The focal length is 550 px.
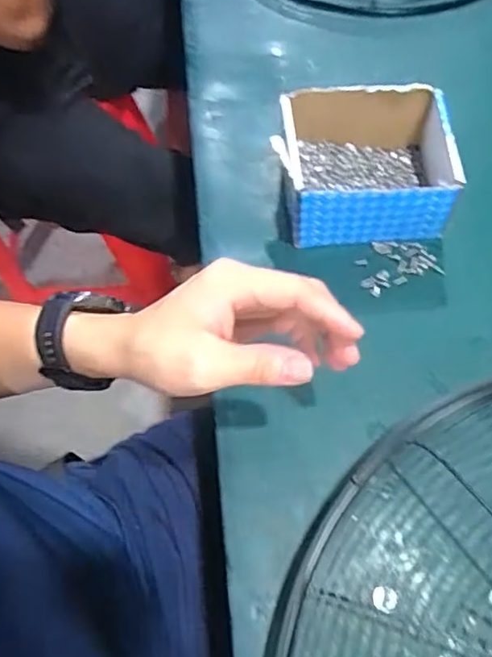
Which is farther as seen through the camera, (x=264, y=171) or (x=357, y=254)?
(x=264, y=171)

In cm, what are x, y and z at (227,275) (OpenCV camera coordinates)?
(-0.7, -2.8, 30.3)

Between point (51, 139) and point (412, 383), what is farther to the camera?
point (51, 139)

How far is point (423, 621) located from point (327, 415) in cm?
15.3

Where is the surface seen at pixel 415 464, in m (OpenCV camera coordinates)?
(0.125, 0.100, 0.382)

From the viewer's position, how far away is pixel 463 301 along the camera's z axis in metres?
0.442

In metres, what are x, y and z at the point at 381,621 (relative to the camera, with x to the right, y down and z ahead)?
(0.092, 0.196, 0.349)

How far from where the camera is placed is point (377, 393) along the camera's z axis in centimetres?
40.5

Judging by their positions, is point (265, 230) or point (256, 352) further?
point (265, 230)

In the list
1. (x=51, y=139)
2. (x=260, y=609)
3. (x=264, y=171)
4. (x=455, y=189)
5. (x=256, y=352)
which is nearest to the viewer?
(x=256, y=352)

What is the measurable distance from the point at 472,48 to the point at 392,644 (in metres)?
0.570

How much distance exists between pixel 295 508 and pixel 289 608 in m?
0.064

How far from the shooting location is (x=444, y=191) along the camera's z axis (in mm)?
405

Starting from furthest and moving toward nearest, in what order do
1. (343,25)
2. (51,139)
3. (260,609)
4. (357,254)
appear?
(51,139) > (343,25) > (357,254) > (260,609)

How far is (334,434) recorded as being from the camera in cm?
39.5

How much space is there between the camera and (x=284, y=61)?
569mm

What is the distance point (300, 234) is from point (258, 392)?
137 millimetres

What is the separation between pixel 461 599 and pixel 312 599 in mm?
102

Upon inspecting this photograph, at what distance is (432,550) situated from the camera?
0.365 meters

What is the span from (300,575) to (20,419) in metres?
0.720

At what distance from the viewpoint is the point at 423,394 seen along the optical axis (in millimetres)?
398

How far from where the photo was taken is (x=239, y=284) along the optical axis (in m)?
0.299

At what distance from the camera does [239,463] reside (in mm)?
397
